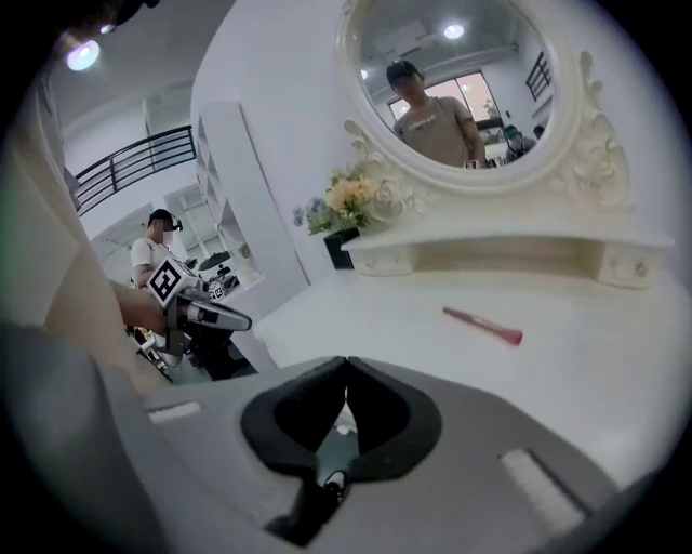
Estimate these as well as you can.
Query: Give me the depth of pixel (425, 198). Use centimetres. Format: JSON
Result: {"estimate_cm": 36.0}
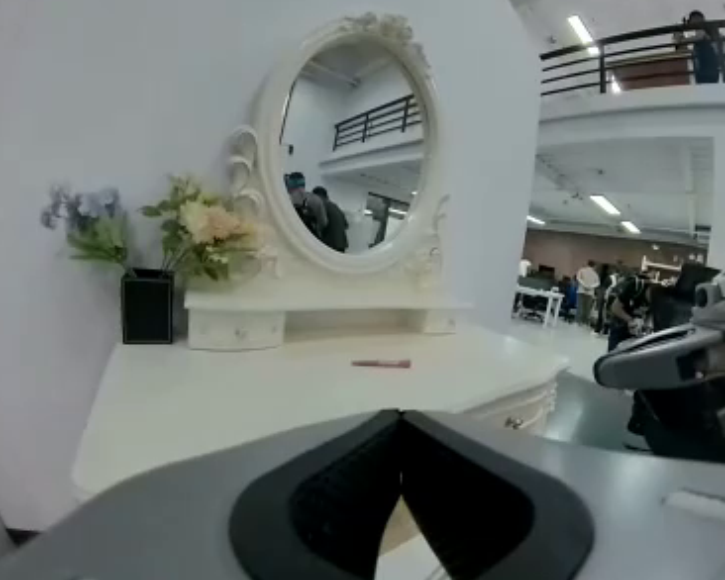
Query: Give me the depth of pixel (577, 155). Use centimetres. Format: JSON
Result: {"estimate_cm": 308.5}
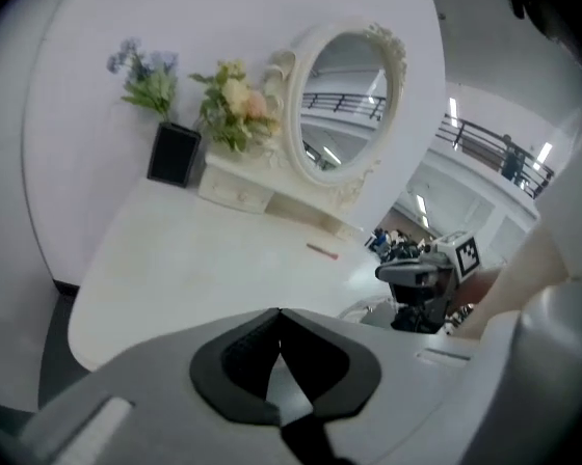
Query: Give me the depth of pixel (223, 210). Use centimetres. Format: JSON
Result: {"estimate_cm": 33.4}
